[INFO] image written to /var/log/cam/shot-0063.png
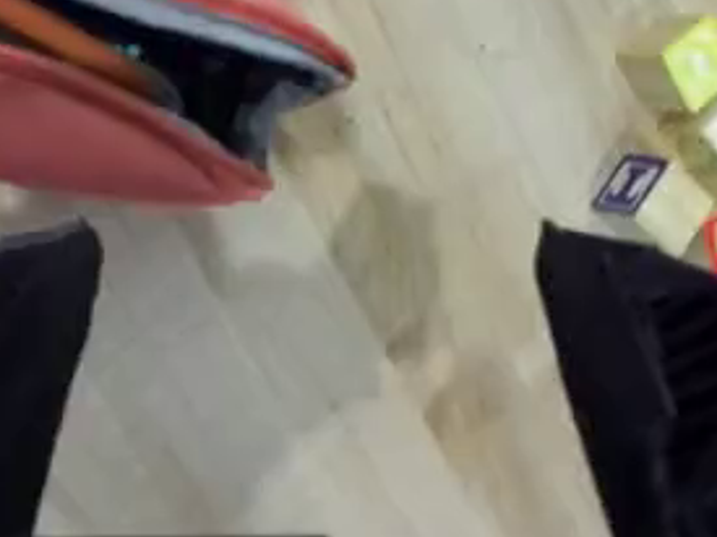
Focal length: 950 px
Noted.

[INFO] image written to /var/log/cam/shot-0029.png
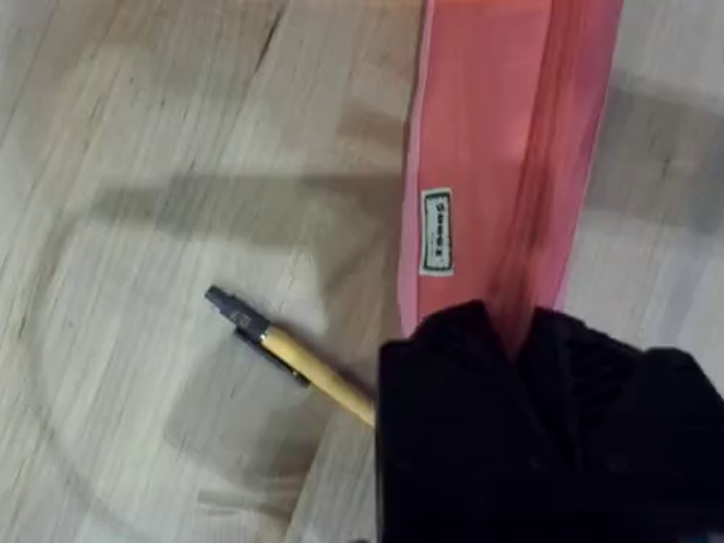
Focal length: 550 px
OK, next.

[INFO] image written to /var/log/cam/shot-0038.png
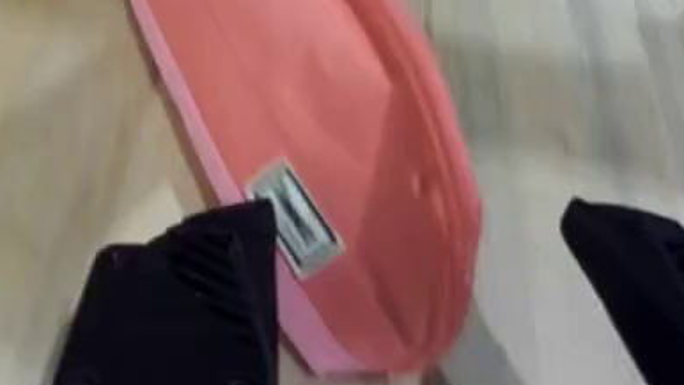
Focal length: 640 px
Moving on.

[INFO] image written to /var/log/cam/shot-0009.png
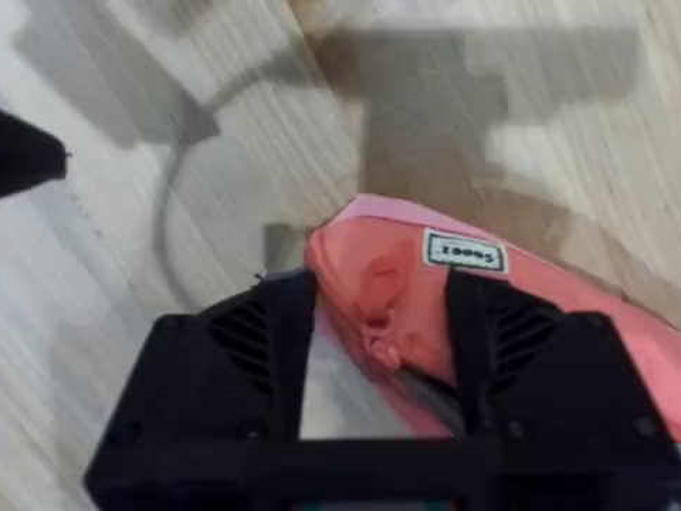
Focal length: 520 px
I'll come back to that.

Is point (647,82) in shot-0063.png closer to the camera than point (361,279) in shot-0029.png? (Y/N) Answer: N
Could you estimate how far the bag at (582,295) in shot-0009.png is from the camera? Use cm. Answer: 22.0
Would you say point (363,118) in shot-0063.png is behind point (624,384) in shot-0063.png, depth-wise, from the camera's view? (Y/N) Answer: Y
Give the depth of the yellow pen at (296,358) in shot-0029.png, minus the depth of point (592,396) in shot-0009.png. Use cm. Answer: 14.0
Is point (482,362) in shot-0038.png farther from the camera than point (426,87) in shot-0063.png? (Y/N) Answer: N
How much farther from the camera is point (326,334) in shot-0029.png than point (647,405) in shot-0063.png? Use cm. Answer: 12.7
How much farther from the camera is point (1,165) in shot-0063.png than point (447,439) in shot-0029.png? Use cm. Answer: 15.9
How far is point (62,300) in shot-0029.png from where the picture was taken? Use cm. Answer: 25.1
